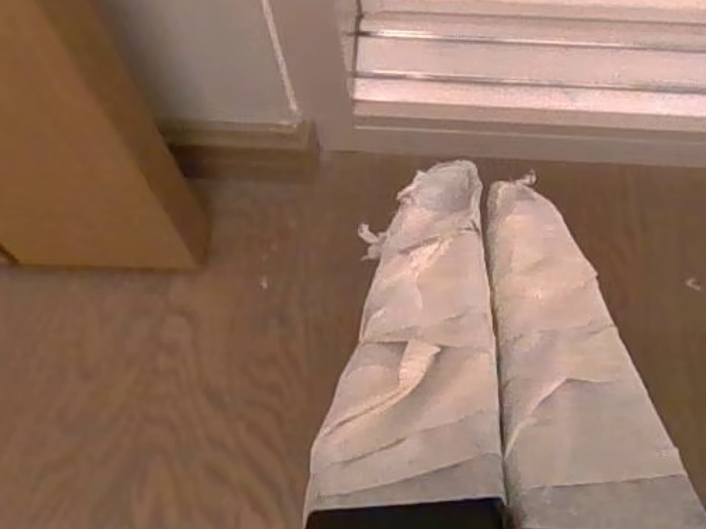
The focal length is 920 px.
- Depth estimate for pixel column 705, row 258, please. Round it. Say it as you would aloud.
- seventy-seven centimetres
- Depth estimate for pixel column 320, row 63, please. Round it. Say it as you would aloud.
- seventy-one centimetres
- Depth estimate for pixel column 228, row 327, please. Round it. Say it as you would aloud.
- seventy-eight centimetres
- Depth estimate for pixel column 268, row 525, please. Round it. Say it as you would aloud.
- seventy-one centimetres
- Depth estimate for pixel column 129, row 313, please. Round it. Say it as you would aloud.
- seventy-nine centimetres
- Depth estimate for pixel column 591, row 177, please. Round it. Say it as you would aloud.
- eighty-one centimetres
